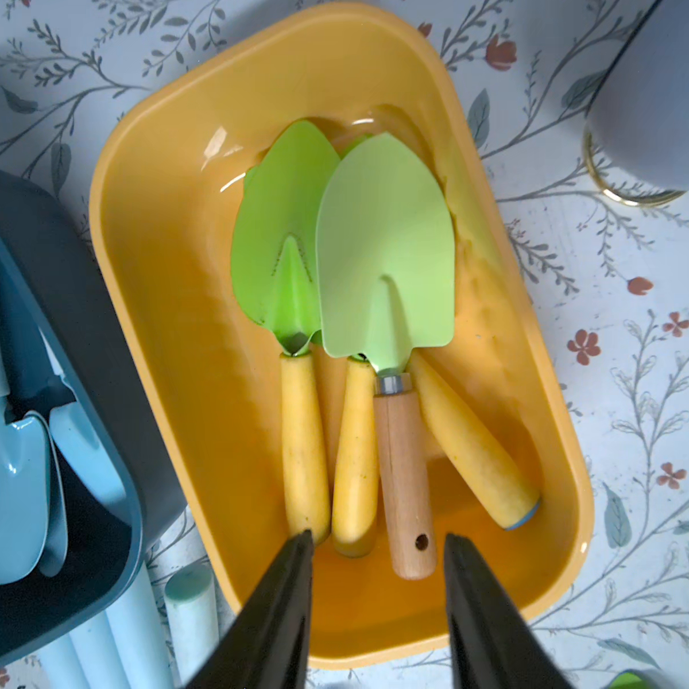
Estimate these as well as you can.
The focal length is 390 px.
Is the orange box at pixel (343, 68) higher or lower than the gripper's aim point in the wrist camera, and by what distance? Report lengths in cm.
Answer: About 11.2cm up.
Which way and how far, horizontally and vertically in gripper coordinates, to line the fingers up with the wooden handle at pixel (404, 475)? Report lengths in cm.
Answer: It's 0.9cm to the right and 4.4cm down.
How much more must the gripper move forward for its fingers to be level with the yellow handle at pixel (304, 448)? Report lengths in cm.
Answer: 9.1cm from the fingertips.
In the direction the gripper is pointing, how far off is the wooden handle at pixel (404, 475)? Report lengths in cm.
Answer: Looks like 7.1cm.
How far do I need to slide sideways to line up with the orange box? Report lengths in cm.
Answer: 1.9cm to the left, roughly.
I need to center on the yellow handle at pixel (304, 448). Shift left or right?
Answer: Left!
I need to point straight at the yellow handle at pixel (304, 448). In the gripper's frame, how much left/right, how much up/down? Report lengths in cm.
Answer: It's 4.1cm to the left and 4.8cm down in the gripper's frame.
